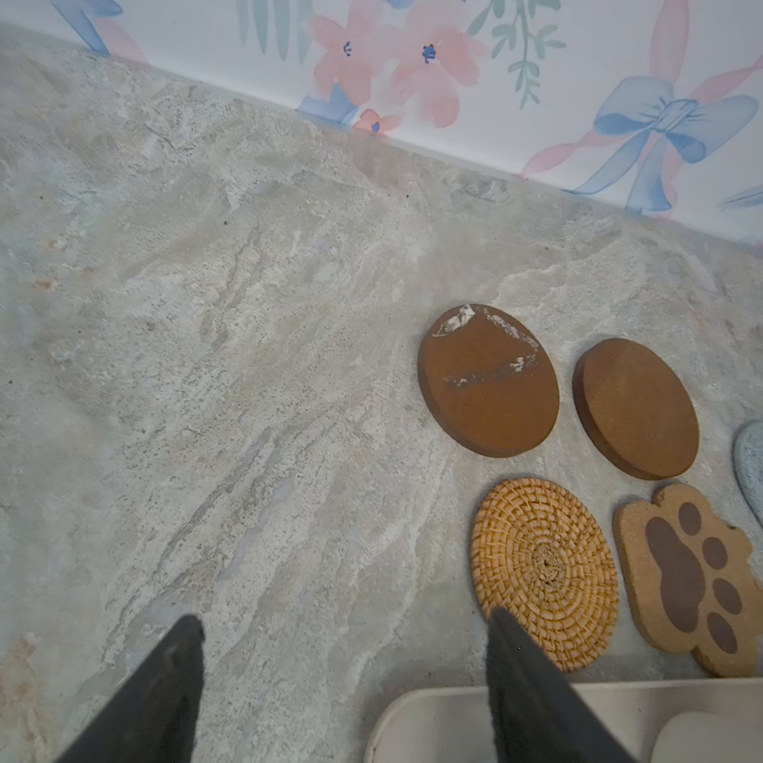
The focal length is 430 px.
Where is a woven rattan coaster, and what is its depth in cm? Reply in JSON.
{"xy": [540, 552], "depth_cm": 27.4}
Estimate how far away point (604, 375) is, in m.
0.338
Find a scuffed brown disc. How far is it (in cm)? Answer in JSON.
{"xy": [485, 372], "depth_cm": 30.5}
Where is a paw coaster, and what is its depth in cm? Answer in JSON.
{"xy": [697, 597], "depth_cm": 29.5}
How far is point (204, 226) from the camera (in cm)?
30.0
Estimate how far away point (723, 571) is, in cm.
30.8
